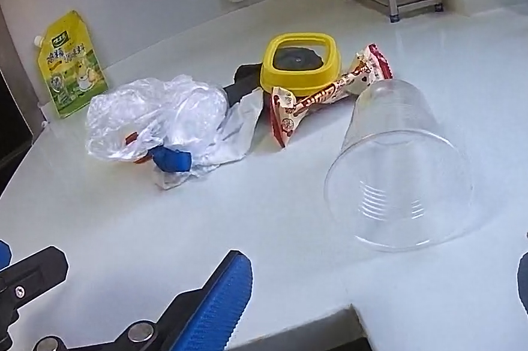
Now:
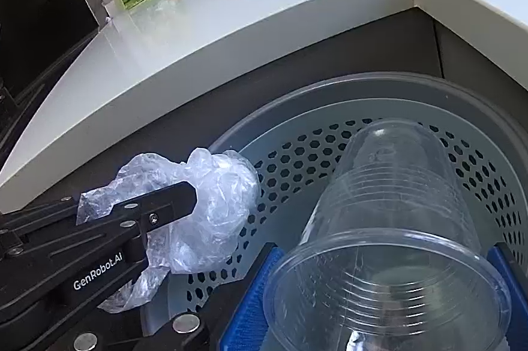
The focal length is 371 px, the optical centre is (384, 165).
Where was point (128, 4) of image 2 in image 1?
[62, 112]
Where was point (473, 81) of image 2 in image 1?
out of view
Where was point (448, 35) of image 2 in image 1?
out of view
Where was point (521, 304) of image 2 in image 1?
on the gripper
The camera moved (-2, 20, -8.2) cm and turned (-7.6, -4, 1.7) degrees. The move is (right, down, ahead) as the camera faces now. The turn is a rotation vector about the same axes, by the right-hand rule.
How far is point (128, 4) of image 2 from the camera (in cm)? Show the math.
In image 1: (62, 112)
Lens distortion: too large to triangulate
Depth by eye ≈ 60.2 cm
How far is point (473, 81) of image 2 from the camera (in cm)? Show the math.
In image 1: out of view, so can't triangulate
Depth by eye ≈ 29.2 cm
